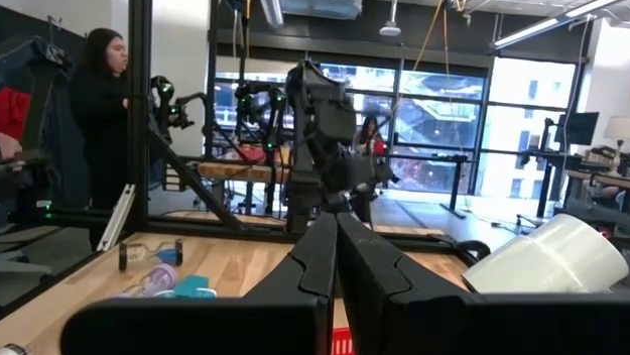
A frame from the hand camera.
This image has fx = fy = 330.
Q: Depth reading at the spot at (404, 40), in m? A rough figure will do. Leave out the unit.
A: 4.2
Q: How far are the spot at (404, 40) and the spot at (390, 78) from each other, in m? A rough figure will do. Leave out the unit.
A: 0.5
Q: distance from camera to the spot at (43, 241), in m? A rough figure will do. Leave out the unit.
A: 2.5
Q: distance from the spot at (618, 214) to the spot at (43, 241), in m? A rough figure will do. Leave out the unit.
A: 4.7
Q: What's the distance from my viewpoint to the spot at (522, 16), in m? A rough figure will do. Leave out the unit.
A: 4.2
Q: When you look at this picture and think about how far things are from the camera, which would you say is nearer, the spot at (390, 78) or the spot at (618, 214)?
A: spot at (618, 214)
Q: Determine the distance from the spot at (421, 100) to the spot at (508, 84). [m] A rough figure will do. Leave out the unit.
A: 1.2
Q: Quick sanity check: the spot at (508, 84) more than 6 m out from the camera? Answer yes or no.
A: No
